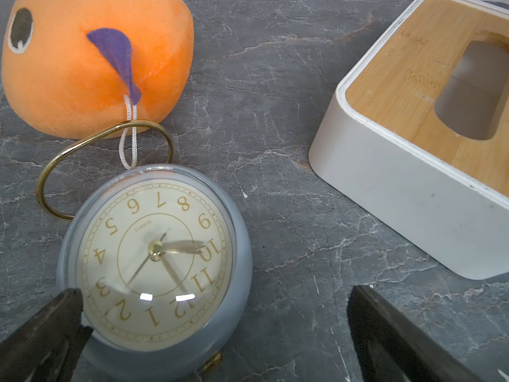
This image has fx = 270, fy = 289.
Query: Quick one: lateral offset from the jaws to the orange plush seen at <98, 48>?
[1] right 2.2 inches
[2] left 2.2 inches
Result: 2
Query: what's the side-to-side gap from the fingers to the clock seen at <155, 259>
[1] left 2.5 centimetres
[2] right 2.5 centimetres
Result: 1
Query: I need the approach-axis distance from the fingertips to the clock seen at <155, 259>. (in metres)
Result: 0.019 metres
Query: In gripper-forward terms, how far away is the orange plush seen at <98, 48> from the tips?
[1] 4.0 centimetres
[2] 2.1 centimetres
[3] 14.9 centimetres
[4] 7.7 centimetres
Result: 4
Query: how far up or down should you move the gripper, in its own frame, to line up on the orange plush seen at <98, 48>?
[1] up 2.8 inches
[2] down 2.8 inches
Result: 1
